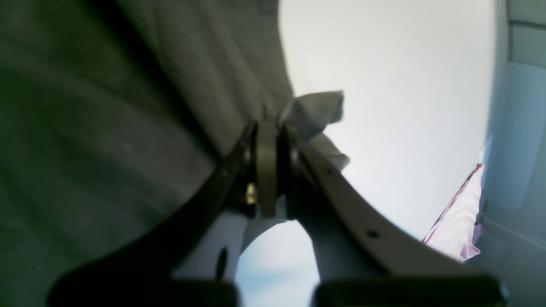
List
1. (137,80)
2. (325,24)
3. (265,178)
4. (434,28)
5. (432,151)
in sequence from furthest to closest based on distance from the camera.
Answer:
(432,151) → (434,28) → (325,24) → (137,80) → (265,178)

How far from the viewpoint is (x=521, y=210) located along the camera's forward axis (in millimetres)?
666

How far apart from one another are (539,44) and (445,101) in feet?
1.059

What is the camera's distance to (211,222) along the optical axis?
6.2 cm

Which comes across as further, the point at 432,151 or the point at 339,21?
the point at 432,151

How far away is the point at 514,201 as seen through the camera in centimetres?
66.9

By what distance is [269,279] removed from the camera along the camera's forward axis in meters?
0.244

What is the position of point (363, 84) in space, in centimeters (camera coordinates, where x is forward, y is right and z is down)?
(22.9, 8.8, -6.8)

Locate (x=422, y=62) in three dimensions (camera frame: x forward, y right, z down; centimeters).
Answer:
(27.2, 17.4, -10.7)

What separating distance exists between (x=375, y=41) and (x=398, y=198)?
24.4cm

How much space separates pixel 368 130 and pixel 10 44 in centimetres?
27.3

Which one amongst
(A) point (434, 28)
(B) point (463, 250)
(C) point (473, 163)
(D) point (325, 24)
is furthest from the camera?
(B) point (463, 250)

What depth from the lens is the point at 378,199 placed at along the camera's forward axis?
0.323m

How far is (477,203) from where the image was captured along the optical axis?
0.668m

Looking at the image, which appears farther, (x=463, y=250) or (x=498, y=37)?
(x=463, y=250)

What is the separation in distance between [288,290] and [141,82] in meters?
0.261

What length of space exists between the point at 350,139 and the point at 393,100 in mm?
74

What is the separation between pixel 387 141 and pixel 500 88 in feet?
1.336

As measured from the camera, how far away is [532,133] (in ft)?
1.779

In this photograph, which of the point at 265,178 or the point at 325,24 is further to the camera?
the point at 325,24

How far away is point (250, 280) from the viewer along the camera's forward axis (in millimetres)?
226

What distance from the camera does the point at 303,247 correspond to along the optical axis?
0.848 ft

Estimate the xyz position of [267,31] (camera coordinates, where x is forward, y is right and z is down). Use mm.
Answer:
(159, -4, -84)
